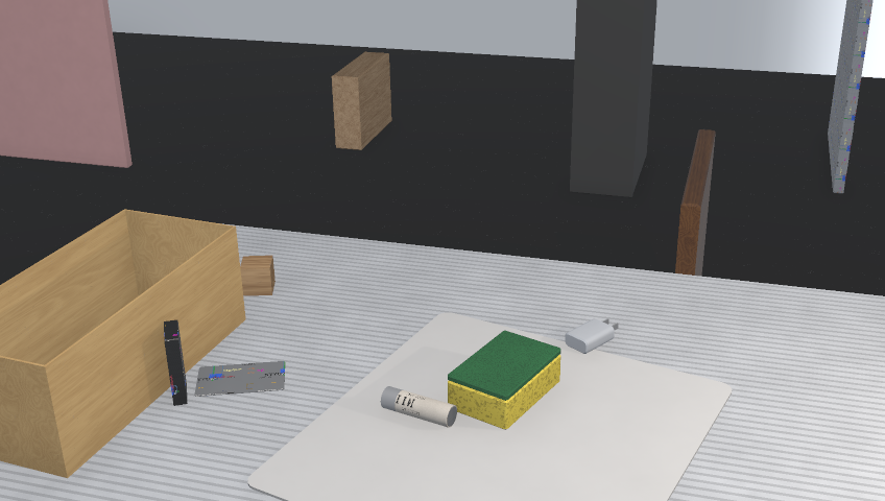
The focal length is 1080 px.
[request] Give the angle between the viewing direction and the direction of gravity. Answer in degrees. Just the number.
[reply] 65
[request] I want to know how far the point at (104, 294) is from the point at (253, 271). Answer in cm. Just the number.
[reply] 16.1
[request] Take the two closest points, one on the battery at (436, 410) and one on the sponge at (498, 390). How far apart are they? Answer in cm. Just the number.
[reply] 0.9
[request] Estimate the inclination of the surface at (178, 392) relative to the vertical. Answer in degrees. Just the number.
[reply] 0
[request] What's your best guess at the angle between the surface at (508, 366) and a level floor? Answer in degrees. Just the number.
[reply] 0
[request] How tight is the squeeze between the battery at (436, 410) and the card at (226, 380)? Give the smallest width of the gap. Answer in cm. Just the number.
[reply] 10.7
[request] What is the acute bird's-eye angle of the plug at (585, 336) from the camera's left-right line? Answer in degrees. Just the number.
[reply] 43
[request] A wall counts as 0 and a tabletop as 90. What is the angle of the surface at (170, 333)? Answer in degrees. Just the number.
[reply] 89
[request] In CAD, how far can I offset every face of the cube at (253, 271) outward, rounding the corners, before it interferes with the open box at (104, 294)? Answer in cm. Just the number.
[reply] 4.7
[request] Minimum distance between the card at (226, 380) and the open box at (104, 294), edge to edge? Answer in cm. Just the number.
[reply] 0.8
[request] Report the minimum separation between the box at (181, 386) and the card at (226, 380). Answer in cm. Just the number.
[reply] 0.7
